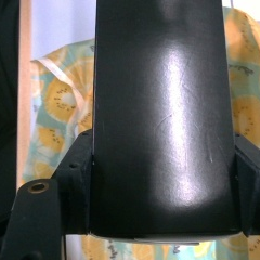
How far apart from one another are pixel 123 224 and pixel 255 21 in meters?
0.161

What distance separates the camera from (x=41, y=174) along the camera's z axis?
20.4 cm

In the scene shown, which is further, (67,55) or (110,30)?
(67,55)

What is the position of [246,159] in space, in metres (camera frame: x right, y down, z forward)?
(0.040, 0.010, 0.078)

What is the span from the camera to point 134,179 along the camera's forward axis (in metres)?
0.082

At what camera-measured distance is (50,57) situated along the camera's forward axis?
20.3 centimetres

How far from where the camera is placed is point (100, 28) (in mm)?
95

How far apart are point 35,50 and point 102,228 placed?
0.211m

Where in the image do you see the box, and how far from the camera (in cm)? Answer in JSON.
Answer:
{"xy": [160, 120], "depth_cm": 8.6}

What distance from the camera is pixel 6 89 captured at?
33.4 cm

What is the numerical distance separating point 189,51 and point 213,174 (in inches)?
1.89

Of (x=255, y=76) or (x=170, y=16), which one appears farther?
(x=255, y=76)

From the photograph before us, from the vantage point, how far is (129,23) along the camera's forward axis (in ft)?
0.308

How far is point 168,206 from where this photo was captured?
8.0 centimetres

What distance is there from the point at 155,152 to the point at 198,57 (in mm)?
41

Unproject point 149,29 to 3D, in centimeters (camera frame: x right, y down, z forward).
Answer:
(0.8, -4.0, 9.3)

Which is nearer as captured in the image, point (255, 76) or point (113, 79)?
point (113, 79)

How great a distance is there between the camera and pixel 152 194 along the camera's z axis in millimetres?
81
